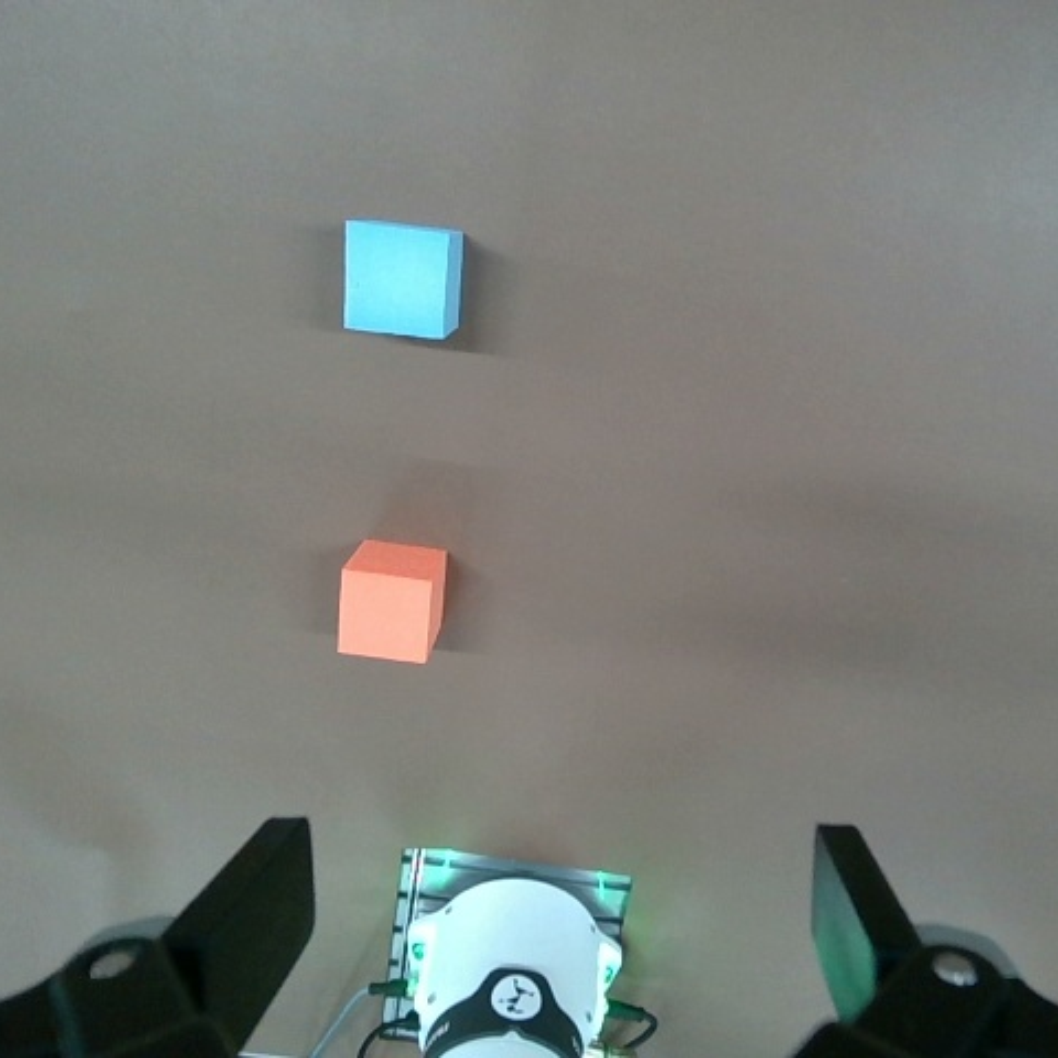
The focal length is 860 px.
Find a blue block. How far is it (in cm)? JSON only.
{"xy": [404, 265], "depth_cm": 49.5}
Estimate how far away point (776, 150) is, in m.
0.536
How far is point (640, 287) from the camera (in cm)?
56.3
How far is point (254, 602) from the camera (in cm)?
63.2
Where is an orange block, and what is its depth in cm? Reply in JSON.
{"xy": [393, 583], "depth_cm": 56.7}
